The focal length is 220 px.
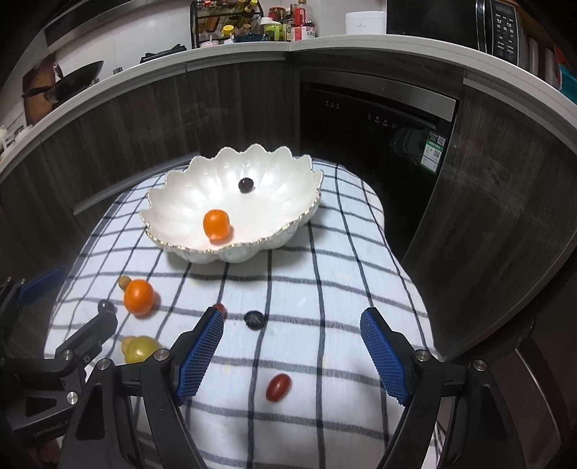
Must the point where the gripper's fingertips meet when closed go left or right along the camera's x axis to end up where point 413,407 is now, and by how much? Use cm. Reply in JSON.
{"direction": "right", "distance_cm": 3.6}

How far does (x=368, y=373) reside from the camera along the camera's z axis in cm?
18.0

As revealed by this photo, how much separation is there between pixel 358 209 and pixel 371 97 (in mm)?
347

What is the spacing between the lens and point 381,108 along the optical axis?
0.439m

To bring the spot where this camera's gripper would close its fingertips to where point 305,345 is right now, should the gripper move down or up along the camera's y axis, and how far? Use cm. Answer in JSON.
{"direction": "down", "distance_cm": 6.2}

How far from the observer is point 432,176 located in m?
0.403

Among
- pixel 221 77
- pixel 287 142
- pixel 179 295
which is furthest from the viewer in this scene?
pixel 287 142

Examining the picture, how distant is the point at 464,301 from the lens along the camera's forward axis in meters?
0.410

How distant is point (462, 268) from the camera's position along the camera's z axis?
40.1cm

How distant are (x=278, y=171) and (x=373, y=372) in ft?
1.177

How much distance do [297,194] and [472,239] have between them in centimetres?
38.0

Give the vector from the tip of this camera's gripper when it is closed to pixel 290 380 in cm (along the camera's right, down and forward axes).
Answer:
(-0.2, 8.5, 5.1)

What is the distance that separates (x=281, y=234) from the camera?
0.794 feet

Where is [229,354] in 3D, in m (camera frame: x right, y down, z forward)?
(-0.064, 0.109, 0.205)

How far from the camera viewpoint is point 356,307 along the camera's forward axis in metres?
0.237

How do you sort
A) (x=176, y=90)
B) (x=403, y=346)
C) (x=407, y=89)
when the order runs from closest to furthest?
(x=403, y=346)
(x=407, y=89)
(x=176, y=90)

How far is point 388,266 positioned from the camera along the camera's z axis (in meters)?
0.275

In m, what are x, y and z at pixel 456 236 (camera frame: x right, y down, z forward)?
(0.367, -0.028, 0.396)

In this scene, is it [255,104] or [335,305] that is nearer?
[335,305]

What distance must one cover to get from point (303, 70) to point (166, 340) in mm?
868

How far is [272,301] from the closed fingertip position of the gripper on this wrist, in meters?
0.127

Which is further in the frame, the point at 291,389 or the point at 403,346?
the point at 291,389

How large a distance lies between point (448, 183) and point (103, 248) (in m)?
0.706

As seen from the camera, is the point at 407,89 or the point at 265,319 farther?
the point at 407,89

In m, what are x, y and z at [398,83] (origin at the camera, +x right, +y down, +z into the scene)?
(0.240, -0.372, 0.357)

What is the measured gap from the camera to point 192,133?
2.164 ft

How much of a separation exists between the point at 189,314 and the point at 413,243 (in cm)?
54.7
